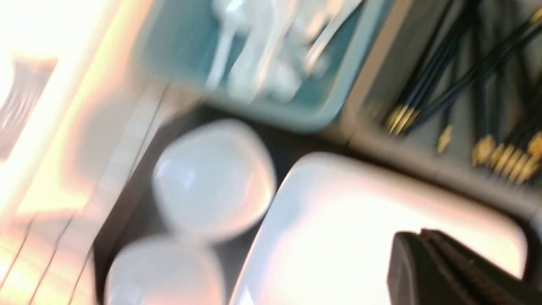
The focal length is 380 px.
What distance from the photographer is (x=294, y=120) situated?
0.353m

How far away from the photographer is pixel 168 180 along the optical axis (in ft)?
1.419

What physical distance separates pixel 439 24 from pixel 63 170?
0.435m

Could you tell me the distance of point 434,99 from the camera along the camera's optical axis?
41.1 centimetres

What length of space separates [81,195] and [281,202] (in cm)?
24.0

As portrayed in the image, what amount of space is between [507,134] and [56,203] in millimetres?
478

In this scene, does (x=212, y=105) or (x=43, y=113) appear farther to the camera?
(x=212, y=105)

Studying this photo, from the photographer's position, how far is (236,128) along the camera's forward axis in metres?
0.431

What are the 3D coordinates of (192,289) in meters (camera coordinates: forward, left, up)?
(0.415, 0.094, -0.140)

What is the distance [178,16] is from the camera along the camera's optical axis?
1.422 feet

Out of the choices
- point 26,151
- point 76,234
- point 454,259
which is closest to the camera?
point 454,259

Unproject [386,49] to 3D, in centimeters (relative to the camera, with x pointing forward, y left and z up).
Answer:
(35.2, -9.9, 10.1)

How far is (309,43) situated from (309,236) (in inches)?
8.59

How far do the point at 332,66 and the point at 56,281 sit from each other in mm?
410

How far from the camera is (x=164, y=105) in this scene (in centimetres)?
47.5

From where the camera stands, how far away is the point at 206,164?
1.459ft

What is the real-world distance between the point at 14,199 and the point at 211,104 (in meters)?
0.219

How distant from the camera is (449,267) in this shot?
9.5 cm

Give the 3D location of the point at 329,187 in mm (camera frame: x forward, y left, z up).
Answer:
(409, -54, -30)

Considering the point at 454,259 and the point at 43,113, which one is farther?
the point at 43,113

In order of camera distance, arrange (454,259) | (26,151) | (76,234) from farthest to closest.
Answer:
(76,234)
(26,151)
(454,259)

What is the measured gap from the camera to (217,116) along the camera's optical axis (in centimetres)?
45.5
